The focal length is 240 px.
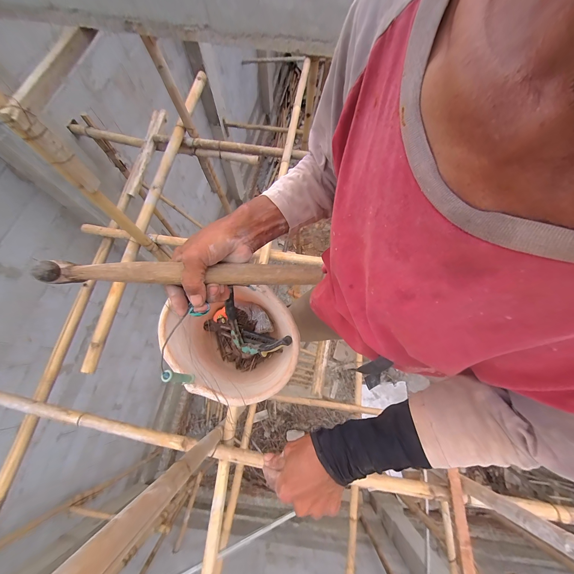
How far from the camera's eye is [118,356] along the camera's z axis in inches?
93.28

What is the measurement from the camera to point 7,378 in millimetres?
1417

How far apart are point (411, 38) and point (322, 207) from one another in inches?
9.46

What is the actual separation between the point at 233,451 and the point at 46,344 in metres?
1.480

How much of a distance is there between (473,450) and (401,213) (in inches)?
10.86

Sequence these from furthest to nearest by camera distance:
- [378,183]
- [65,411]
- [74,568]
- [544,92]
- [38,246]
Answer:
[38,246], [65,411], [74,568], [378,183], [544,92]

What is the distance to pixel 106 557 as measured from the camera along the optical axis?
30.4cm

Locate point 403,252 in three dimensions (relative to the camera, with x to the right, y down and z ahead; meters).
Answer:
(0.104, -0.031, 0.215)

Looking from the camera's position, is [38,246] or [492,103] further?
[38,246]

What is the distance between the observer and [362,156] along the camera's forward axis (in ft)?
0.730

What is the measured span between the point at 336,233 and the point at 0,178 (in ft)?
5.481

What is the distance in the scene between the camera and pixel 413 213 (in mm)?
184

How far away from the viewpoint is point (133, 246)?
4.113 ft

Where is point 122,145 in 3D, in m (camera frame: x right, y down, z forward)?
(-1.122, -0.961, 1.646)

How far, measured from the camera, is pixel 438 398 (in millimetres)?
310

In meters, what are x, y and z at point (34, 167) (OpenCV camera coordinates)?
(-1.240, -0.587, 1.186)

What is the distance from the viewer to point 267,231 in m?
0.344

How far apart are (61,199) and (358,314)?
6.104ft

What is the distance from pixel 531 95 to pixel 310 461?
1.241ft

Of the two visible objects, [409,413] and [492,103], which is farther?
[409,413]

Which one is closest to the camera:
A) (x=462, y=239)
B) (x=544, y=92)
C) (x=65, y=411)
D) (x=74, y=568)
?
(x=544, y=92)

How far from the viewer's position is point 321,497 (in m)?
0.306

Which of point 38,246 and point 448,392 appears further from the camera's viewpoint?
point 38,246
